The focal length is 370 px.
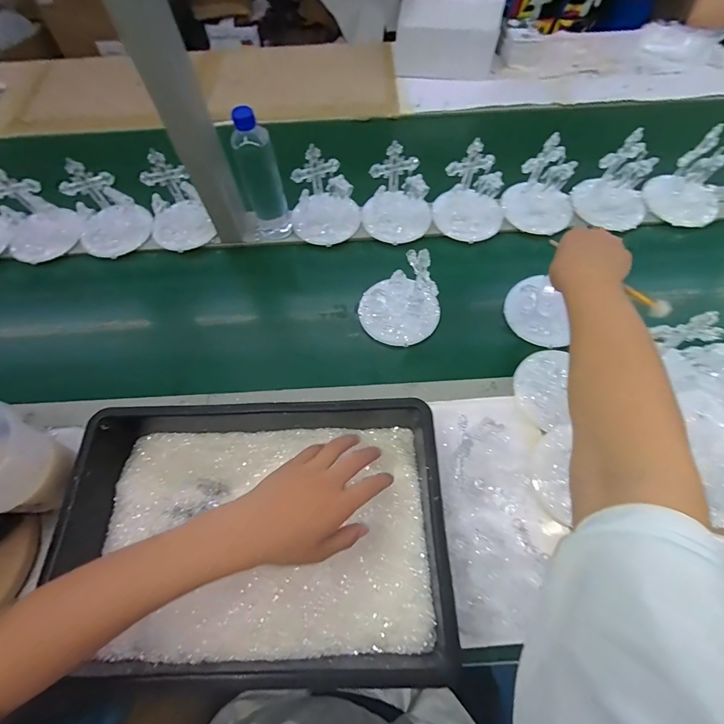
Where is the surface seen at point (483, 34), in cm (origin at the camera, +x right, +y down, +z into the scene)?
(28.2, -75.6, 86.5)

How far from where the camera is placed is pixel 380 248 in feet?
2.355

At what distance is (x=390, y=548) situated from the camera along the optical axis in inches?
16.98

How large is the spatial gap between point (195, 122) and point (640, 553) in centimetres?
67.4

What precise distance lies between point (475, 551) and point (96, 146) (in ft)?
2.715

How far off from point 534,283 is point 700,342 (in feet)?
0.758

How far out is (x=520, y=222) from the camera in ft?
2.292

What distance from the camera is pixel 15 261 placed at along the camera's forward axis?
68.7 centimetres

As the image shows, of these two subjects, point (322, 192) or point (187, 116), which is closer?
point (187, 116)

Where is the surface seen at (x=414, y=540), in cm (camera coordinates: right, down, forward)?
(6.0, 20.3, 42.6)

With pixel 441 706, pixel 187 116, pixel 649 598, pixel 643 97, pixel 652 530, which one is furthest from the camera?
pixel 643 97

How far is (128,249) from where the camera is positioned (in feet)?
2.335

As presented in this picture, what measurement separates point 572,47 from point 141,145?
3.514ft

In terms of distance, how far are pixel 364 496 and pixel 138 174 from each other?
673 millimetres

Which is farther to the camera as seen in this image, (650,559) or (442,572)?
(442,572)

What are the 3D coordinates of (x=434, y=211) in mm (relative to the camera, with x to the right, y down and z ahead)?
(139, -288, 713)

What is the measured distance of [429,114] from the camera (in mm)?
876

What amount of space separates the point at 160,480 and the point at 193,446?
5.6 centimetres

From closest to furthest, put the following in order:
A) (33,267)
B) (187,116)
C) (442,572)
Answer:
1. (442,572)
2. (187,116)
3. (33,267)

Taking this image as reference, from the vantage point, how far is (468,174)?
665 mm

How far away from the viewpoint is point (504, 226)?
704 mm

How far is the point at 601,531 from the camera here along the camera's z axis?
0.218 meters
